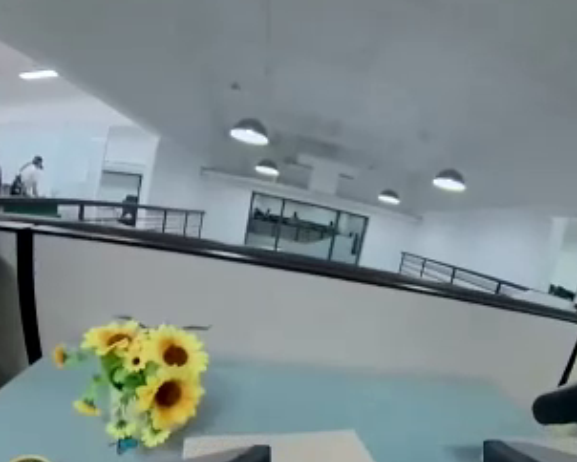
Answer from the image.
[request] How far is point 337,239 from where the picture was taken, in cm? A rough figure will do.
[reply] 704cm.
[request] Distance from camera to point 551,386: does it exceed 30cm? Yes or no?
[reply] Yes.
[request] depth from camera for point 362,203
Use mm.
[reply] 6858mm.
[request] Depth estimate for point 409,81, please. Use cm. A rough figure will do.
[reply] 358cm.
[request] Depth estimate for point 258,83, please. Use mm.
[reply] 4535mm.
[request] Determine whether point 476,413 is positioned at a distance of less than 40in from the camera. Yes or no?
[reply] Yes.
